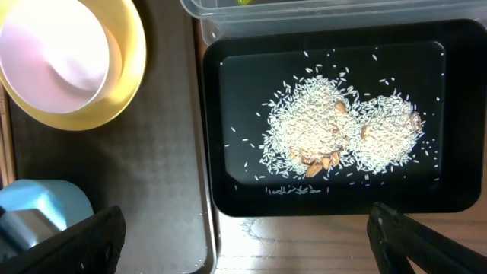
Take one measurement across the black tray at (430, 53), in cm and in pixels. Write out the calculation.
True span ~ 19.6 cm
Edges: (342, 30), (346, 213)
Span in the image = sqrt((346 - 342)**2 + (213 - 30)**2) = 183 px
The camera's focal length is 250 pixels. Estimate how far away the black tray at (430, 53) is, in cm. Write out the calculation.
Depth = focal length * true span / span in the image = 250 * 19.6 / 183 = 26.8 cm
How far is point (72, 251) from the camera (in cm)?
7.1
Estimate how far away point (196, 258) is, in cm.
32.0
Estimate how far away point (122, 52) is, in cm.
28.7
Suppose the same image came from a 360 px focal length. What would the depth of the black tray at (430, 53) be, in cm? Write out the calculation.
Depth = focal length * true span / span in the image = 360 * 19.6 / 183 = 38.6 cm
